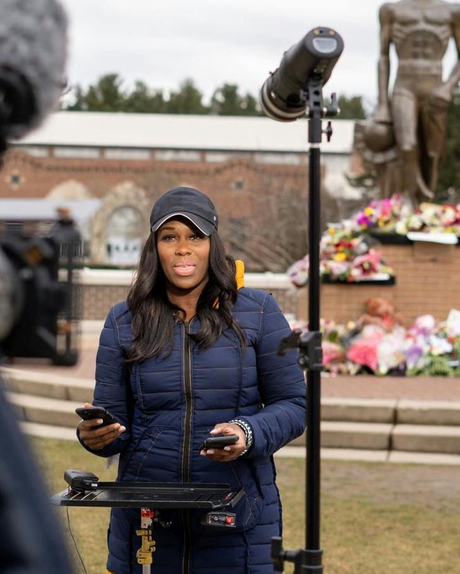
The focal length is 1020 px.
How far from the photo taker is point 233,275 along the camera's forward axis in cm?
318

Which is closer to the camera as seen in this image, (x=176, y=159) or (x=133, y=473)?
(x=133, y=473)

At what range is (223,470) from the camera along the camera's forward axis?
9.82ft

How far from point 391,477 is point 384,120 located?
6.76 metres

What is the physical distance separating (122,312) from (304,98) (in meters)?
0.86

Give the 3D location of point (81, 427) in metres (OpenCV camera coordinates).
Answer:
(-0.42, 0.40, 2.89)

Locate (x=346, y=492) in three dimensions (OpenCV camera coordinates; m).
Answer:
(0.83, 1.47, 7.30)

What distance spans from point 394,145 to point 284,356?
1083 cm

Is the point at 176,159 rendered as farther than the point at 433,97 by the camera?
Yes

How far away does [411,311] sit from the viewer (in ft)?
41.9

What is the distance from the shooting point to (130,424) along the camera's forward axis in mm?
3149

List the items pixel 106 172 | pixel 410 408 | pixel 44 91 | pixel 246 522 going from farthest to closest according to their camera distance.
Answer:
pixel 106 172
pixel 410 408
pixel 246 522
pixel 44 91

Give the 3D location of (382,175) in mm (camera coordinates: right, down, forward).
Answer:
(2073, -1522, 13962)

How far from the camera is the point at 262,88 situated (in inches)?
130

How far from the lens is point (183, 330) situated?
10.2 feet

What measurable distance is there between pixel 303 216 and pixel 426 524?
2242cm

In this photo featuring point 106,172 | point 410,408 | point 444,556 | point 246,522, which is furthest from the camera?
point 106,172

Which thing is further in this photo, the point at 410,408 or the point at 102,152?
the point at 102,152

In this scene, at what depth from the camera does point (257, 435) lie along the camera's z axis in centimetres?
290

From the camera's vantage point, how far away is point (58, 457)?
8.42 m

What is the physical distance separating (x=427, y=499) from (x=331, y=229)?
20.6ft

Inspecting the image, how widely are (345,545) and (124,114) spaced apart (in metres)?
54.7

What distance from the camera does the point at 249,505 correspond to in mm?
2970
